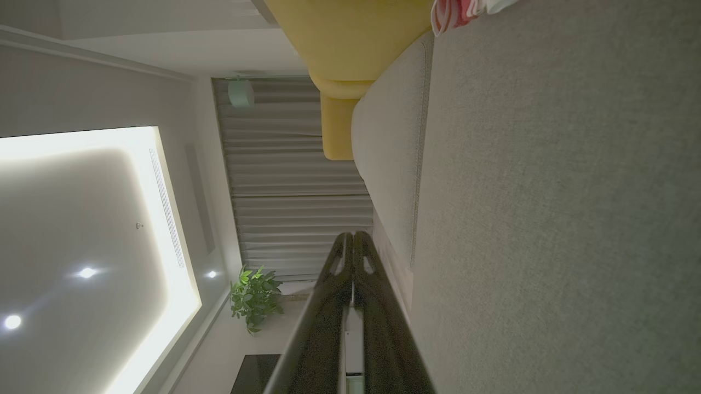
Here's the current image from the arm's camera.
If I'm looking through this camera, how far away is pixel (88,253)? Pixel (88,253) appears at a camera distance of 2.13 metres.
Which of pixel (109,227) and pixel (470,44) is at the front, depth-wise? Of pixel (470,44) and pixel (109,227), the one nearer the lens is pixel (470,44).
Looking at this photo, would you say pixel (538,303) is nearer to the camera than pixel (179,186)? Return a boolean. True
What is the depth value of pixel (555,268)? Measured from the camera, pixel (555,268) is 0.15 metres away.
